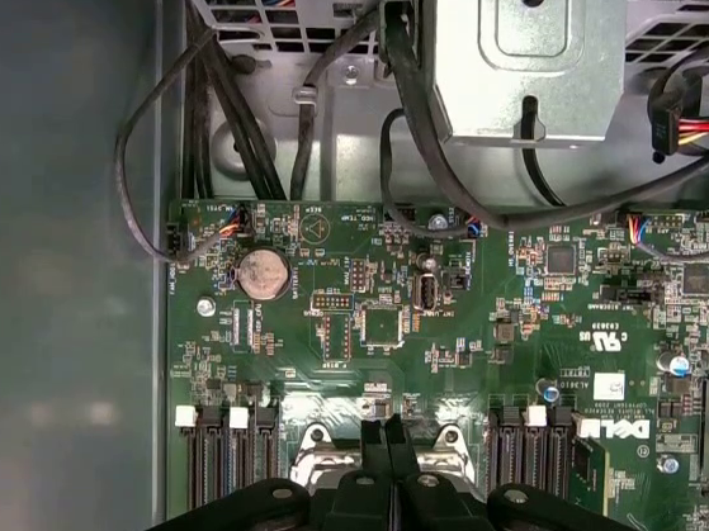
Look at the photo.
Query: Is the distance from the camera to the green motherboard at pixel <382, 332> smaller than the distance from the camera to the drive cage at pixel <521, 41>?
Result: No.
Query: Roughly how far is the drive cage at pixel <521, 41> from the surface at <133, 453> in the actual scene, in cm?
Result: About 18.4 centimeters.
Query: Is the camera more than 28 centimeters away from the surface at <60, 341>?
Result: No.
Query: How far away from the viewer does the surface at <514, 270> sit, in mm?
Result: It's about 208 millimeters away.
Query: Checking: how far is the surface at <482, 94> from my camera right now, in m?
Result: Depth: 0.125 meters.
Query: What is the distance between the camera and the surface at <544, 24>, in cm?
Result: Around 12.4 centimeters.
